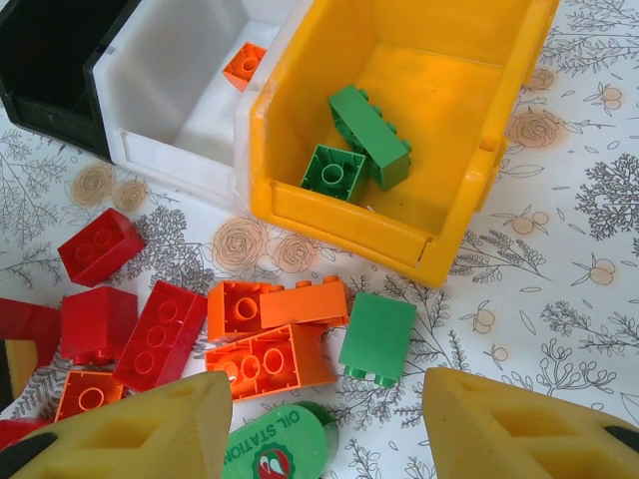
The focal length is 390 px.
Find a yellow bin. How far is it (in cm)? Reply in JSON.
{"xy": [300, 130], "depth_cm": 23.2}
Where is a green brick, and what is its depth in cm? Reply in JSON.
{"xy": [377, 337], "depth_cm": 19.6}
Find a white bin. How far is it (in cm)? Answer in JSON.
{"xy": [170, 90], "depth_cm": 28.6}
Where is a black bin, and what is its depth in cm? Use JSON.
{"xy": [50, 60], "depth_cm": 31.7}
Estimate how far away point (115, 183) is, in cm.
31.1
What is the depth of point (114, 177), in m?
0.314
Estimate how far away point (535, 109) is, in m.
0.253
